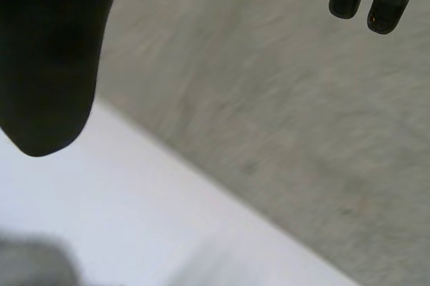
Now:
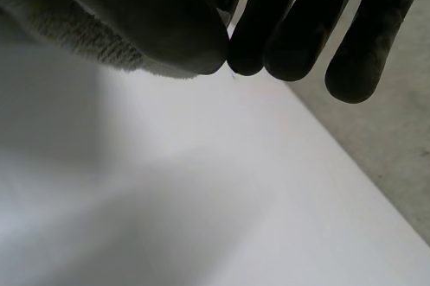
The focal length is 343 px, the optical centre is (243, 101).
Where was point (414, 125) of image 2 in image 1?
[330, 189]
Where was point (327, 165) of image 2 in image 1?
[263, 255]
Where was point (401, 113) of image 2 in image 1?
[316, 181]
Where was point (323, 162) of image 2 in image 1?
[258, 253]
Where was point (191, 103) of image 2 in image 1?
[112, 255]
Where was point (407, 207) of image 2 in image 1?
[346, 265]
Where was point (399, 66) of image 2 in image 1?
[302, 141]
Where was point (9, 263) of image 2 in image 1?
out of view
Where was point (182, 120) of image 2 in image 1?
[105, 283]
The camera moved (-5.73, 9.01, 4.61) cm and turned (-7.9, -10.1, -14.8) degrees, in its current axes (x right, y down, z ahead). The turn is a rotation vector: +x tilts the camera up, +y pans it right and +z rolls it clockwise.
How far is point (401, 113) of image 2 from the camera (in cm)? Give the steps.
Match in image 1: (316, 181)
Lens distortion: small
Without the rotation = (316, 181) rotated by (7.9, 10.1, 14.8) degrees = (361, 160)
Parallax in y = 160 - 113 = 47 px
Pixels from centre = 160 - 101 = 59 px
Depth = (focal length · move down - pixels from centre · move ahead) / parallax = (343 · 9.01 - 59 · 4.61) / 47 = (3090.43 - 271.99) / 47 = 2818.44 / 47 = 60.0 cm
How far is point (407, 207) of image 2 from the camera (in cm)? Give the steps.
Match in image 1: (346, 265)
Lens distortion: small
Without the rotation = (346, 265) rotated by (7.9, 10.1, 14.8) degrees = (366, 246)
Parallax in x = 366 - 407 = -41 px
Pixels from centre = 366 - 243 = 123 px
Depth = (focal length · move right - pixels from centre · move ahead) / parallax = (343 · (-5.73) - 123 · 4.61) / (-41) = (-1965.39 - 567.03) / (-41) = -2532.42 / (-41) = 61.8 cm
